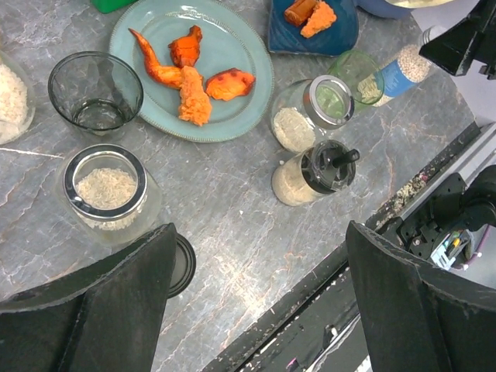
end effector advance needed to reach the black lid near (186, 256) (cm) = 6.4
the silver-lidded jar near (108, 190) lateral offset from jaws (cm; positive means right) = -14.1
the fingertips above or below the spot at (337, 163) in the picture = below
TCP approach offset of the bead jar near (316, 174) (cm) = 17.2
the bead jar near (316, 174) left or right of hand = right
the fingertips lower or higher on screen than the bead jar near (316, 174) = lower
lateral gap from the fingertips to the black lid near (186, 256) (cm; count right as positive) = -6.9
